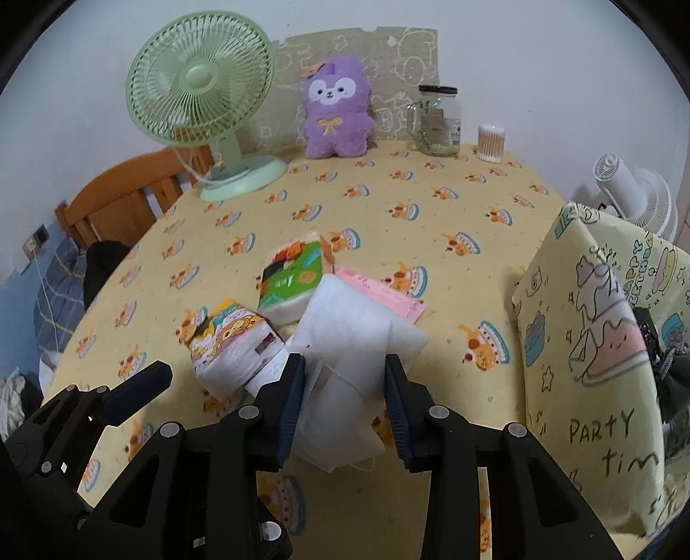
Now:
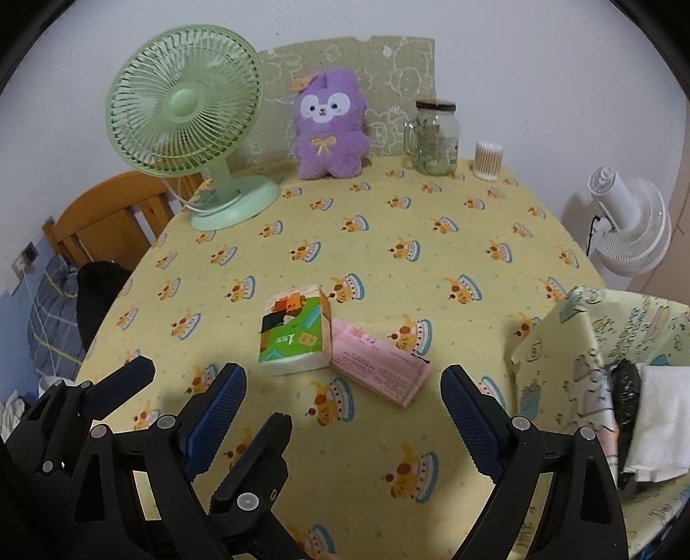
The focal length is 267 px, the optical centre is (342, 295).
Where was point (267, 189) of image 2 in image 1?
[275, 165]
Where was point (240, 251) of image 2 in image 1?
[244, 215]
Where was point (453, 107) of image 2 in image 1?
[455, 90]
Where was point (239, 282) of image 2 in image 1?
[240, 239]
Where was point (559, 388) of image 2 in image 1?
[565, 305]
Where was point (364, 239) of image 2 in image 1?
[364, 202]
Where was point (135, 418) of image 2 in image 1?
[121, 363]
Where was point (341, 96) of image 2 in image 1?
[347, 80]
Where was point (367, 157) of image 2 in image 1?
[373, 141]
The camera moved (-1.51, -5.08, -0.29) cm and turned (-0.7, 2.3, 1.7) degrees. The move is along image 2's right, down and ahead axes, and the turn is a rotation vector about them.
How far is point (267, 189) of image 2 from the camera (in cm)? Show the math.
Match in image 1: (275, 165)
Lens distortion: too large to triangulate
Depth by eye ≈ 42.2 cm
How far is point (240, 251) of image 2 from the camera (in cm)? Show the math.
Match in image 1: (244, 215)
Lens distortion: too large to triangulate
Depth by eye ≈ 33.2 cm
